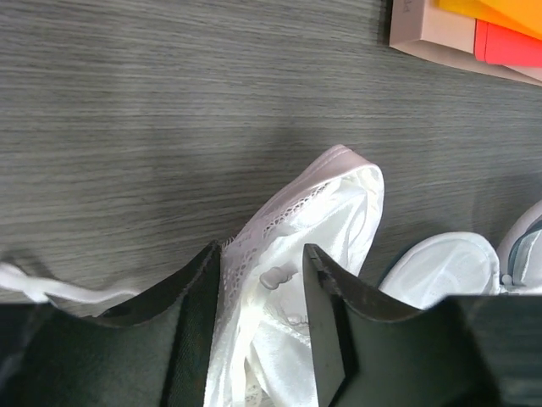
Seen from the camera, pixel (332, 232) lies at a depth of 6 inches.
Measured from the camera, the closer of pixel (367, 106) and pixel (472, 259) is pixel (367, 106).
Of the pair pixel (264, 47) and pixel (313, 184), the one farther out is pixel (264, 47).
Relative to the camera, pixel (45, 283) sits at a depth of 6 inches.
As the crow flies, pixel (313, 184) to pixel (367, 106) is 4 inches.
